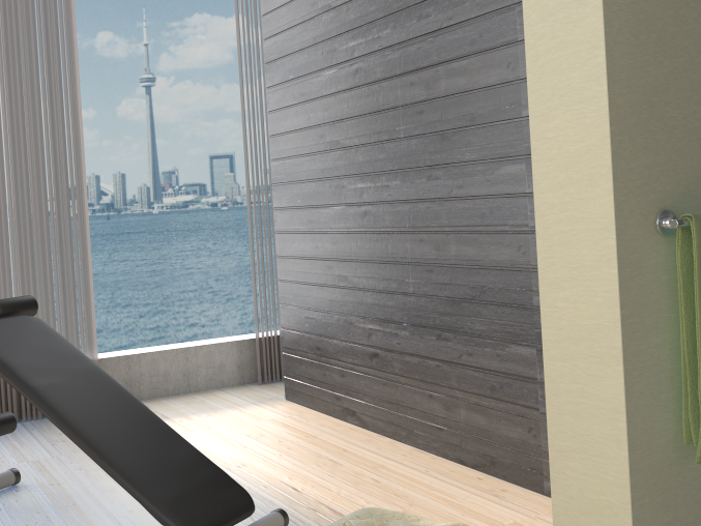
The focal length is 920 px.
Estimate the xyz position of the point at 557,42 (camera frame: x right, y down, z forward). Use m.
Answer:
(0.37, -0.40, 1.66)

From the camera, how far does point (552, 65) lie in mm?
1678

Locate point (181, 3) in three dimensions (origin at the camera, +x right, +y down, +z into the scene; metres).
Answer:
(-6.27, -9.65, 33.45)

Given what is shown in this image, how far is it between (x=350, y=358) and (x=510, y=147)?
58.0 inches

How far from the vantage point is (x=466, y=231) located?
340cm

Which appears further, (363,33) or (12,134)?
(12,134)

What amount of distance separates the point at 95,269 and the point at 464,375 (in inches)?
1269

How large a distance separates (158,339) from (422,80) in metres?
31.8

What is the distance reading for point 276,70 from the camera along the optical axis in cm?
463

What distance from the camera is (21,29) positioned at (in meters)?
4.57

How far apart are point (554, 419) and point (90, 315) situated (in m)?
3.51

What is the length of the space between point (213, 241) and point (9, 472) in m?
30.8

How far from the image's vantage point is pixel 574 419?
1.72 meters

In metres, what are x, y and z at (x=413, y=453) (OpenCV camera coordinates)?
(0.25, 0.76, 3.75)

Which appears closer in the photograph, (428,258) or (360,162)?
(428,258)

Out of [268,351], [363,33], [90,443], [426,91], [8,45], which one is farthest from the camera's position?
[268,351]

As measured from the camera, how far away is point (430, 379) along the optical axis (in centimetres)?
368

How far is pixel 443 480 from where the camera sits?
3.37 meters

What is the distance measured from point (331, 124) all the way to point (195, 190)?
3033 centimetres

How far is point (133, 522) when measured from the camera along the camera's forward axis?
3070mm

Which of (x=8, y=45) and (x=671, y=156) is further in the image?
(x=8, y=45)

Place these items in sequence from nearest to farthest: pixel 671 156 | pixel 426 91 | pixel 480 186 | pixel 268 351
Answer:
pixel 671 156
pixel 480 186
pixel 426 91
pixel 268 351

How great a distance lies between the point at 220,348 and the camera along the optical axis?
17.2ft
